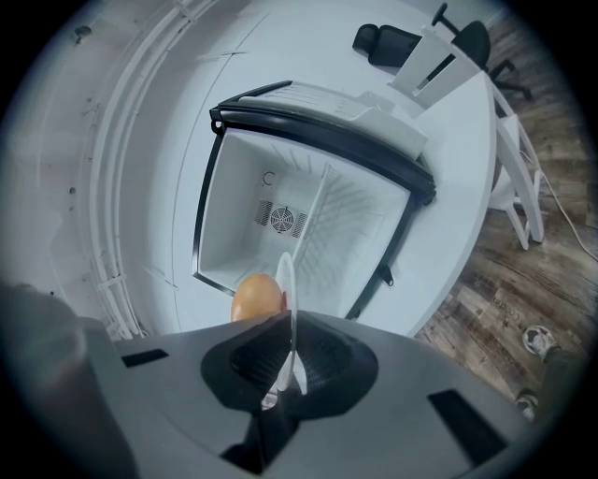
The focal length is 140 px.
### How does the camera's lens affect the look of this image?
It gives a wide fisheye view with curved lines and dark corners.

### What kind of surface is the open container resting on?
A white tabletop

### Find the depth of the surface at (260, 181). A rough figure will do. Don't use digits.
forty-seven centimetres

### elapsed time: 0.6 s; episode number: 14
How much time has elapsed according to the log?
0.6 s

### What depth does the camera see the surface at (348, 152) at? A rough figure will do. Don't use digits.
twenty-two centimetres

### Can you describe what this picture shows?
A gripper holds a rounded orange-brown object above an open, empty cooler-like box with a vent inside, on a white table with a chair and wood-look floor nearby.

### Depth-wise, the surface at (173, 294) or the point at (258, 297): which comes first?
the point at (258, 297)

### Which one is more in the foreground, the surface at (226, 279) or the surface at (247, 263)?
the surface at (226, 279)

